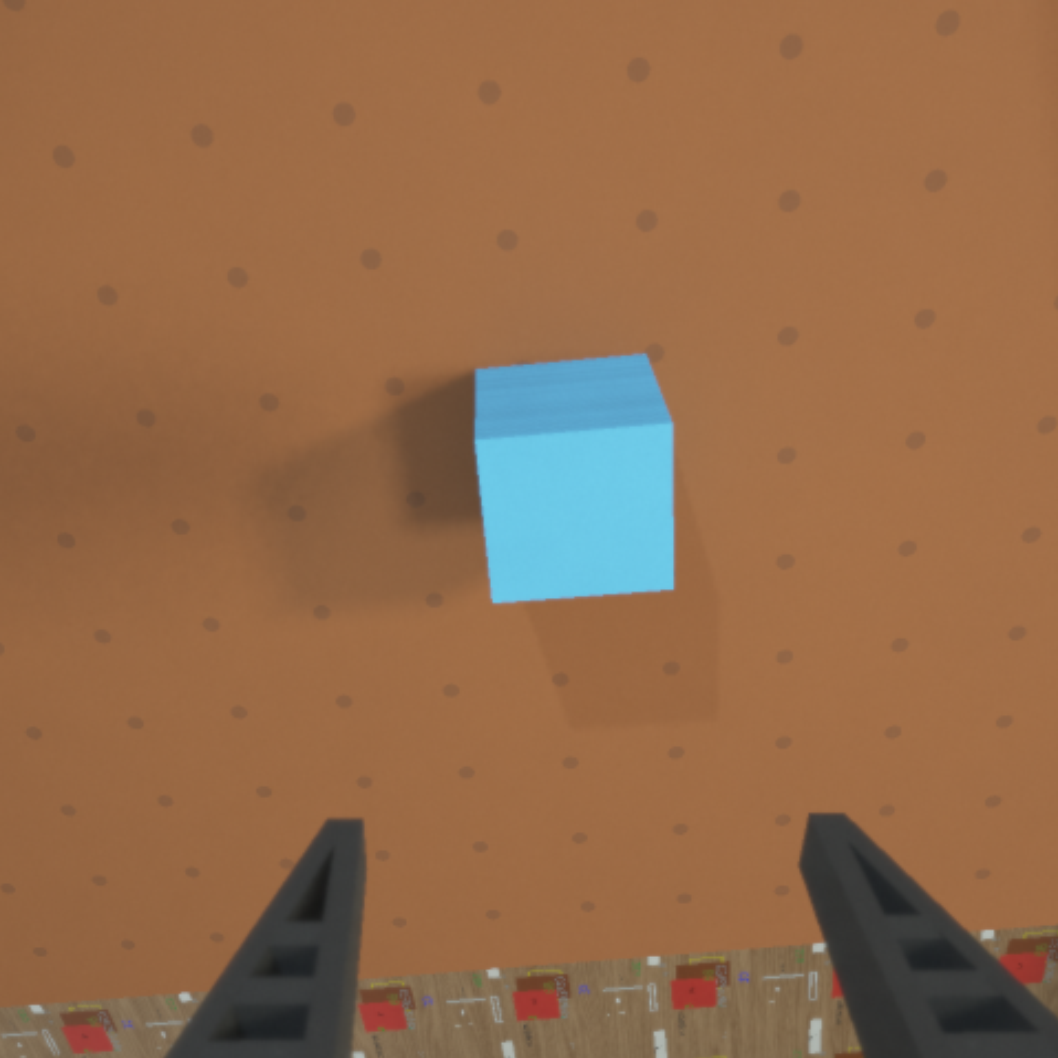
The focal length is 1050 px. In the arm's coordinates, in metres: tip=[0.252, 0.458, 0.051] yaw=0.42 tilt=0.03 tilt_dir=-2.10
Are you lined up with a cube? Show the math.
Cube: pixel (575, 478)
Going straight down, the gripper lands at: (542, 464)
Offset right in the image ≈ 0.007 m
Offset up in the image ≈ -0.003 m
Image right, in the arm's axes = (cos(yaw), sin(yaw)) = (cos(0.42), sin(0.42)) = (0.913, 0.408)
Image up, in the arm's axes = (-sin(yaw), cos(yaw)) = (-0.408, 0.913)
Move = offset right · image right + offset up · image up = 0.007 · (0.913, 0.408) + (-0.003) · (-0.408, 0.913) = (0.008, 0.000) m
New position = tip + move = (0.252, 0.458) + (0.008, 0.000) = (0.260, 0.458) m
Length of the move = √(0.008² + 0.000²) = 0.008 m
Lined up (within 0.02 m)? 0.008 < 0.02, so yes
